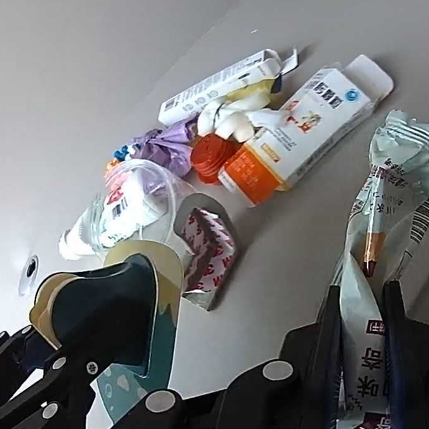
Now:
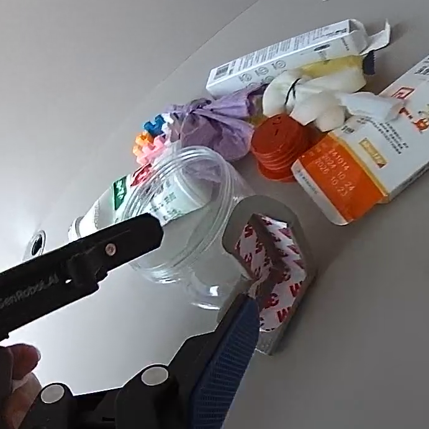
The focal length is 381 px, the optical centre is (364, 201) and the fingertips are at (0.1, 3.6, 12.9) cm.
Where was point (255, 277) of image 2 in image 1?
[197, 252]
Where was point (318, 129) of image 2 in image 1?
[236, 141]
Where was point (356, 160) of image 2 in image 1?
[258, 159]
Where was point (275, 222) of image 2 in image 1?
[209, 214]
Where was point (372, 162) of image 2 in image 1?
[270, 159]
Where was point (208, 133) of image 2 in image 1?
[161, 157]
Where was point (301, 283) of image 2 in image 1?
[230, 257]
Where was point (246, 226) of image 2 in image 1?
[189, 216]
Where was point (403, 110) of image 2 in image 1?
[290, 118]
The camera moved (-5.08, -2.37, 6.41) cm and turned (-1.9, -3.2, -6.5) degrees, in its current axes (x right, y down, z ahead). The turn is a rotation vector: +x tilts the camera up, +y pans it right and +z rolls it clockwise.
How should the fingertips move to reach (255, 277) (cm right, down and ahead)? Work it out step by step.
Same point in image 1: (197, 252)
Lens distortion: large, but it mostly cancels out here
Corrected for the turn = (197, 252) rotated by (1.9, 3.2, 6.5) degrees = (218, 221)
Shift in y = 221 − 277 = -56 px
Pixels from centre = 221 − 201 = 20 px
Depth = (focal length × move down − pixels from centre × move ahead) ÷ shift = (381 × (-2.37) − 20 × 6.41) ÷ (-56) = (-902.97 − 128.2) ÷ (-56) = -1031.17 ÷ (-56) = 18.4 cm
Right of the camera ≈ -5.5 cm
Down from the camera ≈ 3.8 cm
From the fingertips = (right, down, depth) − fingertips = (-5.5, 3.8, 18.4) − (0.1, 3.6, 12.9) = (-5.6, 0.2, 5.5) cm
Between the fingers? no
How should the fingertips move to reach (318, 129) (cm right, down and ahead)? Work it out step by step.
Same point in image 1: (236, 141)
Lens distortion: too large to triangulate
Depth ≈ 22.9 cm
Right of the camera = (x − centre x) × depth ÷ focal length = (318 − 364) × 22.9 ÷ 381 = -2.8 cm
Down from the camera = (y − centre y) × depth ÷ focal length = (129 − 201) × 22.9 ÷ 381 = -4.3 cm
From the fingertips = (right, down, depth) − fingertips = (-2.8, -4.3, 22.9) − (0.1, 3.6, 12.9) = (-2.9, -7.9, 10.0) cm
Between the fingers? no
